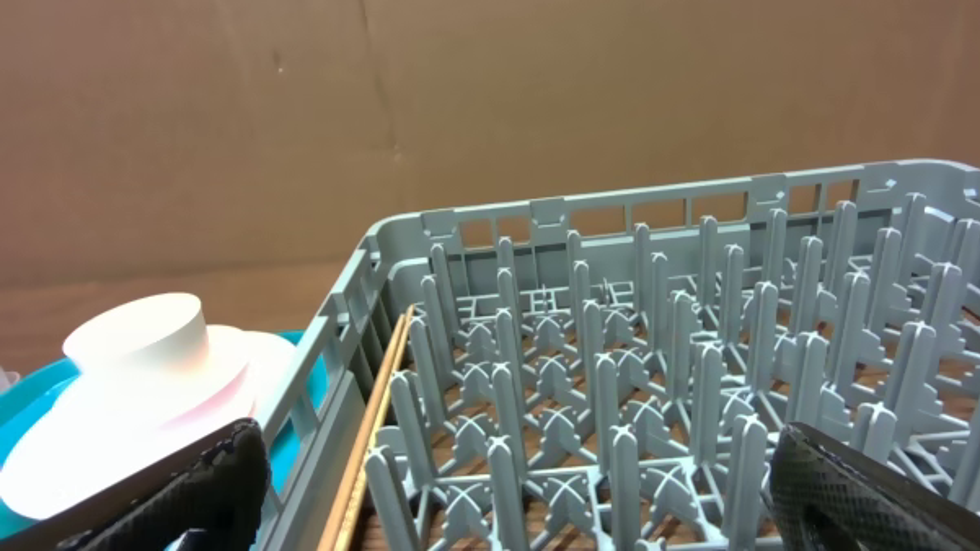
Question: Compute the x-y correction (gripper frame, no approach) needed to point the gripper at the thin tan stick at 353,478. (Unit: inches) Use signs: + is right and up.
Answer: [-3.7, -6.5]

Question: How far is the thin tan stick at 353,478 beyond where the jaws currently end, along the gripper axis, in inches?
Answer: 5.7

